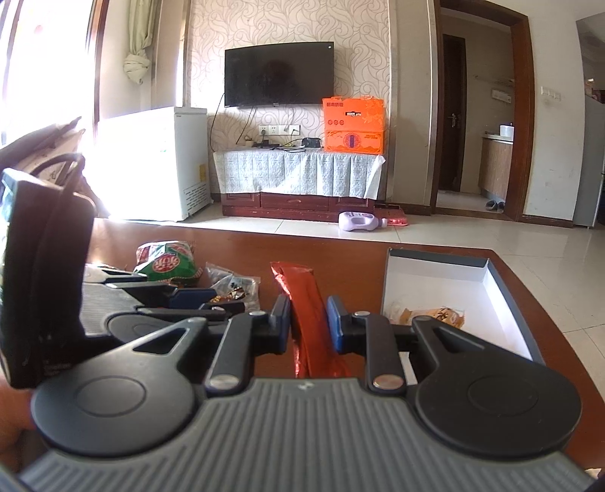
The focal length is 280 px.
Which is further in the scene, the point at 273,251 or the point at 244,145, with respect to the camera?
the point at 244,145

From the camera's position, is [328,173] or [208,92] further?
[208,92]

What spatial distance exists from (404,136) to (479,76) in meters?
2.068

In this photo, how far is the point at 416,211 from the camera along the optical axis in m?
2.325

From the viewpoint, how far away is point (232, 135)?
7.802ft

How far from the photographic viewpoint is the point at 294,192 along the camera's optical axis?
2047 mm

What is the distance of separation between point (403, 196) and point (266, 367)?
89.86 inches

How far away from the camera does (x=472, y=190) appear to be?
11.064 feet

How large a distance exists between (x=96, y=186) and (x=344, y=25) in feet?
8.446

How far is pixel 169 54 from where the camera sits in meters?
2.108

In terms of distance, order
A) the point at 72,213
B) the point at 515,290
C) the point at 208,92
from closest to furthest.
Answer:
1. the point at 72,213
2. the point at 515,290
3. the point at 208,92

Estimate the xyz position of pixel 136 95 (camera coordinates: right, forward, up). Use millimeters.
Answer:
(-1774, 2234, 1424)

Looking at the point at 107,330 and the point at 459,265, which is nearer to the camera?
the point at 107,330

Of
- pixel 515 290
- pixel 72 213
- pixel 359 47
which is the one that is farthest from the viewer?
pixel 359 47

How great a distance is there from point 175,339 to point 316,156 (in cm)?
192.1

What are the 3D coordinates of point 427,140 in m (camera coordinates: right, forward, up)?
(1.004, 2.102, 0.771)

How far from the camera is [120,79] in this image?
1.927 m

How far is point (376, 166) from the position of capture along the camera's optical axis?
184.9 centimetres

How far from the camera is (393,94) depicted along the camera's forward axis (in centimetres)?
201.2

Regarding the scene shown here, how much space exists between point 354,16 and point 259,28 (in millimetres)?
840

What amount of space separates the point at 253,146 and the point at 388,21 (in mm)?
1644

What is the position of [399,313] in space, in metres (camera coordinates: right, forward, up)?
(0.116, 0.332, -0.102)

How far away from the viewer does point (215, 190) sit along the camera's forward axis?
252.8 centimetres
